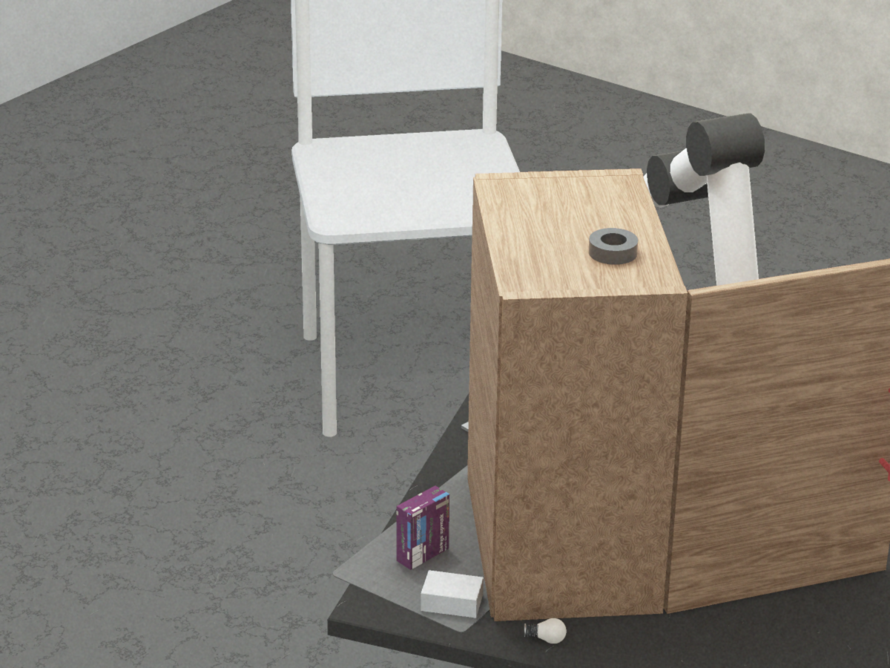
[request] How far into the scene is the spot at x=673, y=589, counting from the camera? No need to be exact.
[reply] 2.8 m
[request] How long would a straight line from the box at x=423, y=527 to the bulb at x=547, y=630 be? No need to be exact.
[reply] 0.2 m
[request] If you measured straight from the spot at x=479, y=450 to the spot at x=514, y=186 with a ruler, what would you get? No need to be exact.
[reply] 0.4 m
